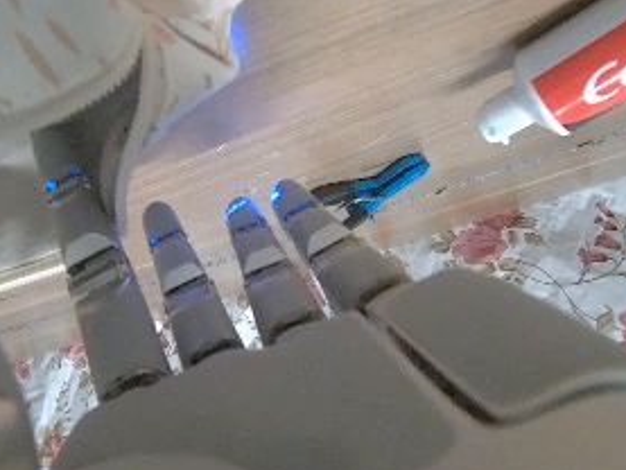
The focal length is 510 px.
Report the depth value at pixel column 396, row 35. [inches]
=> 7.3
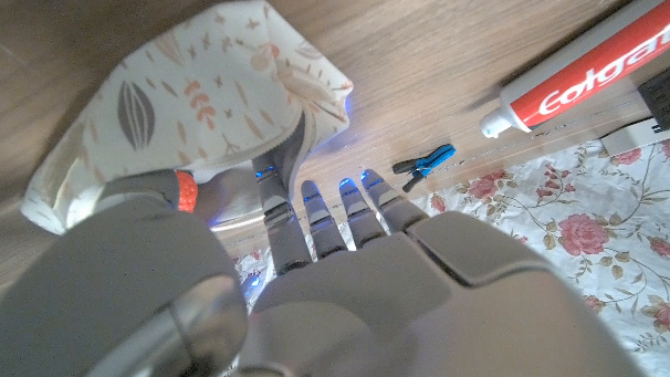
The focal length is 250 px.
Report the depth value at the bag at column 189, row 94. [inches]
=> 3.4
